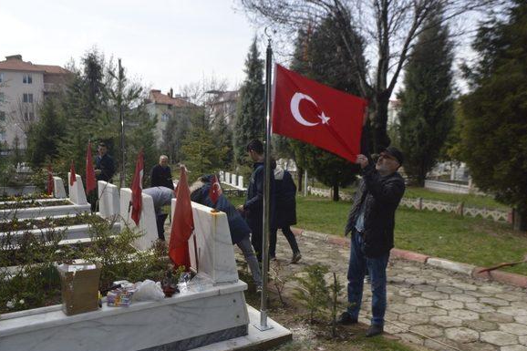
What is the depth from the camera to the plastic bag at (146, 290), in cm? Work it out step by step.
Edge pixels: (132, 295), (164, 295)
Real span across the line of sight ≈ 27.6 cm
Span in pixels = 164 − 132 = 32 px
Focal length ≈ 400 px
Distance = focal length × real span / span in pixels = 400 × 27.6 / 32 = 345.0 cm
